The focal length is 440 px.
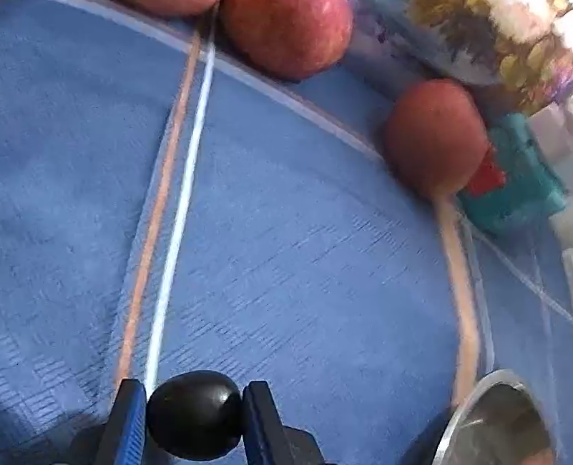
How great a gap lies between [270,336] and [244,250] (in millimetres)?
37

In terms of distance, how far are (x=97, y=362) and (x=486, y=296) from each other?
1.014 feet

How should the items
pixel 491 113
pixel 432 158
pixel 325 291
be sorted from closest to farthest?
pixel 325 291 < pixel 432 158 < pixel 491 113

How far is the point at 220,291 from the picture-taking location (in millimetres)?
166

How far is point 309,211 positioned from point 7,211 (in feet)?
0.459

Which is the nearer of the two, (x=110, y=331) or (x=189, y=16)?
(x=110, y=331)

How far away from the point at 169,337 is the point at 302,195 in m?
0.106

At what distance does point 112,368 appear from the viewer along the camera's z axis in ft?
0.416

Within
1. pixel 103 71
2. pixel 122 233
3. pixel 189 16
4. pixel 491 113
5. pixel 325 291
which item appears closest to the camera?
pixel 122 233

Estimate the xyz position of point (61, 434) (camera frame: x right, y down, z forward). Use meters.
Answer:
(-0.064, 0.059, 0.106)

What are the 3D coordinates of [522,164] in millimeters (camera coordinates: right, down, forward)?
(196, -58, 322)

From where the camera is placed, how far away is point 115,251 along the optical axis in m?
0.143

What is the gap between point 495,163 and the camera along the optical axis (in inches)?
13.53

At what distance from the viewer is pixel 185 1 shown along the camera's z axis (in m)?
0.206

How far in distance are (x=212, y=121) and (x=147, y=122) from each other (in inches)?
1.38

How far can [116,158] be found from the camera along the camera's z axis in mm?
158

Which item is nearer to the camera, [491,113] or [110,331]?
[110,331]

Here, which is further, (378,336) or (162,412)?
(378,336)

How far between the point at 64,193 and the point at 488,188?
328 mm

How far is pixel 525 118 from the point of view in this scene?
0.331 meters

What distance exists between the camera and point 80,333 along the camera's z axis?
124mm

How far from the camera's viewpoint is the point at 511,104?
36.4cm

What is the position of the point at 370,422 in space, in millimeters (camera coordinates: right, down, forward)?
(43, 88, 193)
